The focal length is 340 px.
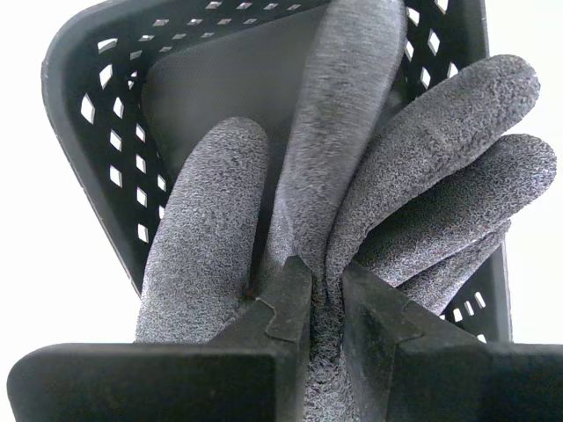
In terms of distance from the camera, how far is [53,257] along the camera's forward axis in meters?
0.178

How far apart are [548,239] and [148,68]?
0.708 feet

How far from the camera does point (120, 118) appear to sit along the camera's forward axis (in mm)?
129

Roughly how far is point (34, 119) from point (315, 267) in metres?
0.151

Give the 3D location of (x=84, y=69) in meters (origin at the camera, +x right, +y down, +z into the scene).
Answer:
(-0.061, -0.044, 0.105)

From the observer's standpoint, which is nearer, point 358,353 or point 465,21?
point 358,353

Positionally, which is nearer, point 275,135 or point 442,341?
point 442,341

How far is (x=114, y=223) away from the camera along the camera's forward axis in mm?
111

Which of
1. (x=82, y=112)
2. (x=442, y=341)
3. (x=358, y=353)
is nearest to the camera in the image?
(x=442, y=341)

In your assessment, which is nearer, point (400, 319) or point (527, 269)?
point (400, 319)

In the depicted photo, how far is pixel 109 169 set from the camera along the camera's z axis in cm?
11.4

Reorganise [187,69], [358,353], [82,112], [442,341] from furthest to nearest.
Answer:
[187,69], [82,112], [358,353], [442,341]

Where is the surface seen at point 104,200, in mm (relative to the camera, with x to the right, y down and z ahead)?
(-56, -4, 108)

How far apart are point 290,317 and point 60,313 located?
180mm

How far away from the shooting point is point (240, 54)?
0.481 feet

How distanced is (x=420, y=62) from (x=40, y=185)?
7.22 inches

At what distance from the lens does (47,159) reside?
16.3cm

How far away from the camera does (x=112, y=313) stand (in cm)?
18.9

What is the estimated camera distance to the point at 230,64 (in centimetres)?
14.8

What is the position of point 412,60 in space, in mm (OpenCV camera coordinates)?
(55, -64, 145)

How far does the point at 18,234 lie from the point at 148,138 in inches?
3.60

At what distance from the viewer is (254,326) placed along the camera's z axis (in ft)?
0.198

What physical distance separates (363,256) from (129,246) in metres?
0.078
